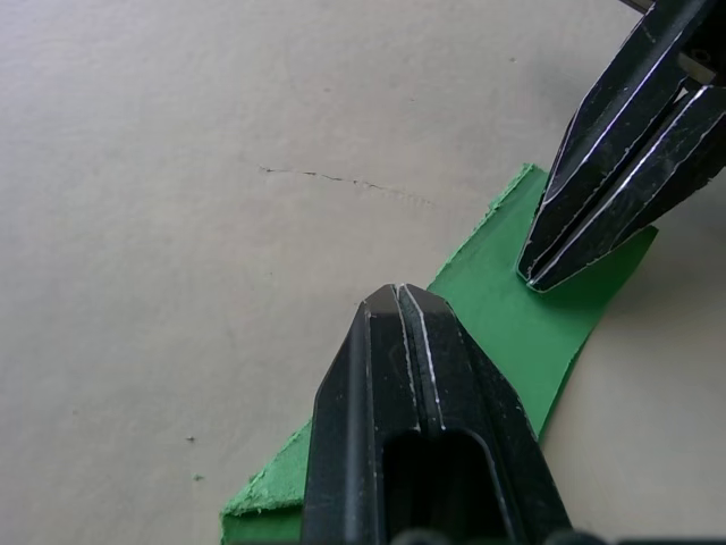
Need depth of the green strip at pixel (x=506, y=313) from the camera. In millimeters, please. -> Its depth is about 107 millimeters.
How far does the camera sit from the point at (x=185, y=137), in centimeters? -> I'd say 12 centimeters.
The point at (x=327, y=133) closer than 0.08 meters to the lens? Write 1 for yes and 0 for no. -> 0
